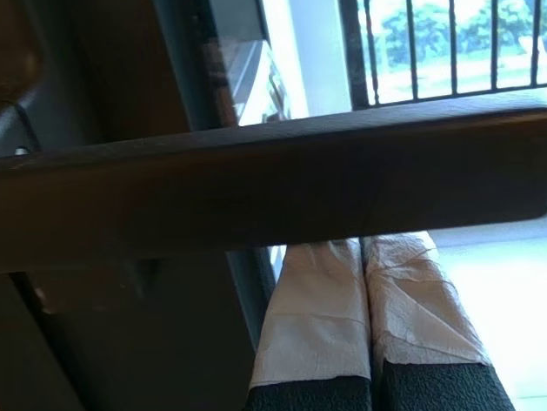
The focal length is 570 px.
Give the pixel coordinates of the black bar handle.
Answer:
(231, 180)

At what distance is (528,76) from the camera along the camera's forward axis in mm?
1930

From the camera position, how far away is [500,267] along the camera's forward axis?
1623 mm

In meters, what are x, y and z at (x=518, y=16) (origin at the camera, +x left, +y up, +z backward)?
(-0.812, 0.622, -1.823)

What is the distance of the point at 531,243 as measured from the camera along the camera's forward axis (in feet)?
5.510

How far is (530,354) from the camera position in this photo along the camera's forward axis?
4.421ft

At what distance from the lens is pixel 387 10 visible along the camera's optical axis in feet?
6.134

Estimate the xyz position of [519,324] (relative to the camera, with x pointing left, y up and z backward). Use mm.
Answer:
(-650, -314, -1441)

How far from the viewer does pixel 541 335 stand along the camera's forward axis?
4.574 ft

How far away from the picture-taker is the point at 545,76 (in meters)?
1.918

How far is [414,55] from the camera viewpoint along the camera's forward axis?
1.949 metres
